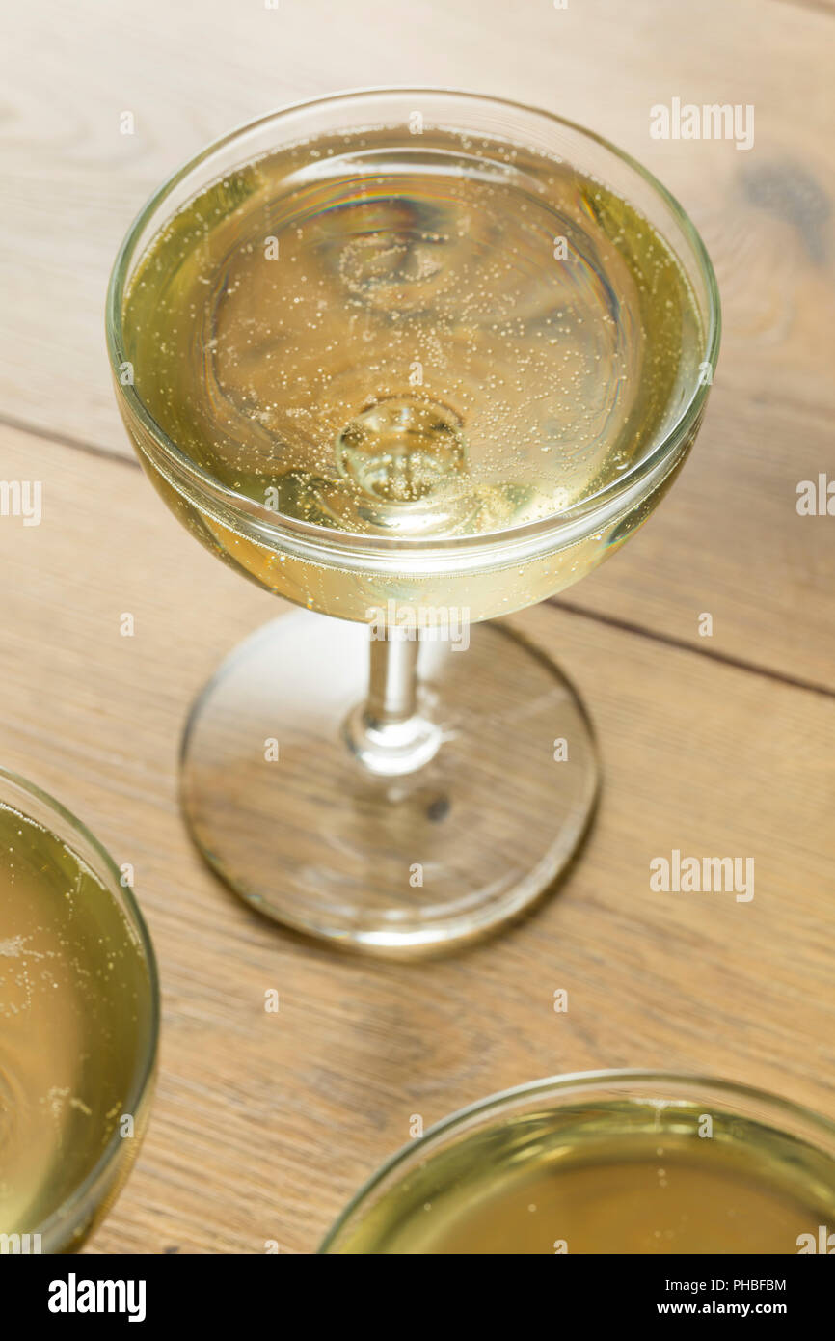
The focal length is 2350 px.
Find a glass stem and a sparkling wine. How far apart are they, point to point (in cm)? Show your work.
Glass stem: pixel (392, 711), depth: about 40.5 cm
Sparkling wine: pixel (409, 344), depth: about 36.9 cm
Gap in the image plane: about 5.8 cm
Depth gap = 40.5 - 36.9 = 3.6 cm
Total distance = sqrt(gap in the image plane^2 + depth gap^2) = sqrt(5.8^2 + 3.6^2) = 6.8 cm
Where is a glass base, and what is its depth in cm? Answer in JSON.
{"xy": [387, 824], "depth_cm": 40.0}
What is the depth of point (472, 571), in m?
0.325
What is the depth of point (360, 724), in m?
0.411
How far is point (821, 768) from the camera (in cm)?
39.2
